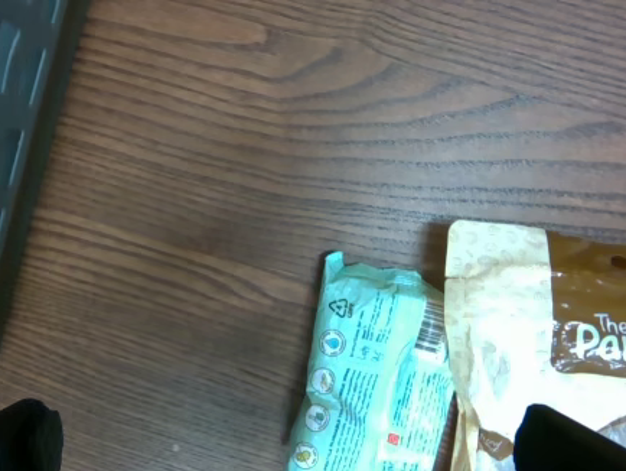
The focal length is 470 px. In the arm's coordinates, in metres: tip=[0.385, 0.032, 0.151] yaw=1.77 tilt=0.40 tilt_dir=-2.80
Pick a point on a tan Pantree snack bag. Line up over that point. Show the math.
Tan Pantree snack bag: at (594, 325)
Going straight down, the gripper lands at: (296, 308)
Gap right in the picture ≈ 0.125 m
Gap up in the picture ≈ 0.003 m
Picture right, in the arm's axes = (cos(yaw), sin(yaw)) = (cos(1.77), sin(1.77)) = (-0.198, 0.980)
Picture up, in the arm's axes = (-sin(yaw), cos(yaw)) = (-0.980, -0.198)
Move = gap right × picture right + gap up × picture up = 0.125 × (-0.198, 0.980) + 0.003 × (-0.980, -0.198) = (-0.028, 0.122) m
Target = tip + move = (0.385, 0.032) + (-0.028, 0.122) = (0.357, 0.154) m
Length of the move = √((-0.028)² + 0.122²) = 0.125 m
Lined up to begin with (within 0.02 m)? 0.125 ≥ 0.02, so no
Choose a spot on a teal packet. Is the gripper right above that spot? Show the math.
Teal packet: at (368, 431)
Going straight down, the gripper lands at: (296, 308)
Gap right in the picture ≈ 0.037 m
Gap up in the picture ≈ -0.055 m
Picture right, in the arm's axes = (cos(yaw), sin(yaw)) = (cos(1.77), sin(1.77)) = (-0.198, 0.980)
Picture up, in the arm's axes = (-sin(yaw), cos(yaw)) = (-0.980, -0.198)
Move = gap right × picture right + gap up × picture up = 0.037 × (-0.198, 0.980) + (-0.055) × (-0.980, -0.198) = (0.047, 0.047) m
Target = tip + move = (0.385, 0.032) + (0.047, 0.047) = (0.432, 0.079) m
Length of the move = √(0.047² + 0.047²) = 0.066 m
Lined up (within 0.02 m)? 0.066 ≥ 0.02, so no
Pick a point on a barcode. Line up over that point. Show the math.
Barcode: at (429, 341)
Going straight down, the gripper lands at: (296, 308)
Gap right in the picture ≈ 0.065 m
Gap up in the picture ≈ -0.012 m
Picture right, in the arm's axes = (cos(yaw), sin(yaw)) = (cos(1.77), sin(1.77)) = (-0.198, 0.980)
Picture up, in the arm's axes = (-sin(yaw), cos(yaw)) = (-0.980, -0.198)
Move = gap right × picture right + gap up × picture up = 0.065 × (-0.198, 0.980) + (-0.012) × (-0.980, -0.198) = (-0.001, 0.066) m
Target = tip + move = (0.385, 0.032) + (-0.001, 0.066) = (0.384, 0.098) m
Length of the move = √((-0.001)² + 0.066²) = 0.066 m
Lined up to begin with (within 0.02 m)? 0.066 ≥ 0.02, so no
